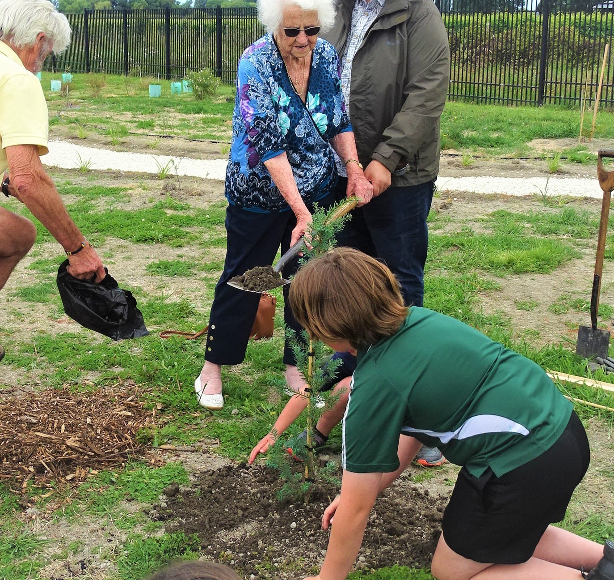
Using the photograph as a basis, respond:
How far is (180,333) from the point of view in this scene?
5.03m

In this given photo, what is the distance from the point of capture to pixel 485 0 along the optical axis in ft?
61.5

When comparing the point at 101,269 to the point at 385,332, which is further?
the point at 101,269

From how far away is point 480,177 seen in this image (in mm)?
10129

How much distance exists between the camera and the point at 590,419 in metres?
4.00

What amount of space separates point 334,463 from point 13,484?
1.35 meters

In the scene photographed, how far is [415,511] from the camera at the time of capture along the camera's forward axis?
3.24 m

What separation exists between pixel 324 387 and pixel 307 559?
69cm

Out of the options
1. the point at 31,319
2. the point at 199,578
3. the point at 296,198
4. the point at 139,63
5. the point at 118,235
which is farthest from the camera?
the point at 139,63

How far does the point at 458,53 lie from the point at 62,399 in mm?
17985

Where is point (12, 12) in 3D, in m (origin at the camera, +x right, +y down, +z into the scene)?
(-1.09, -1.03, 3.01)

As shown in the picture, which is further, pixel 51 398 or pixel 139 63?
pixel 139 63

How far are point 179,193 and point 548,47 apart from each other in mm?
12726

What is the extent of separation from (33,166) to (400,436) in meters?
1.62

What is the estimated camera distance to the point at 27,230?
393 centimetres

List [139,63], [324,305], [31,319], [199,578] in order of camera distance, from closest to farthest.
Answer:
[199,578] → [324,305] → [31,319] → [139,63]

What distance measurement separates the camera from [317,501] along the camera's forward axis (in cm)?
330

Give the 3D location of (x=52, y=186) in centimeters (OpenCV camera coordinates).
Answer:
(-97, -39, 312)

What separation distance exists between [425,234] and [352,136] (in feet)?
2.00

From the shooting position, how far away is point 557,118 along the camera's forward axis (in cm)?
1505

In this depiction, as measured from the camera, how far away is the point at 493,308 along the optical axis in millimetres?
5539

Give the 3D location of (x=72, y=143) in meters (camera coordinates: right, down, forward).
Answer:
(-3.74, -2.33, 13.01)
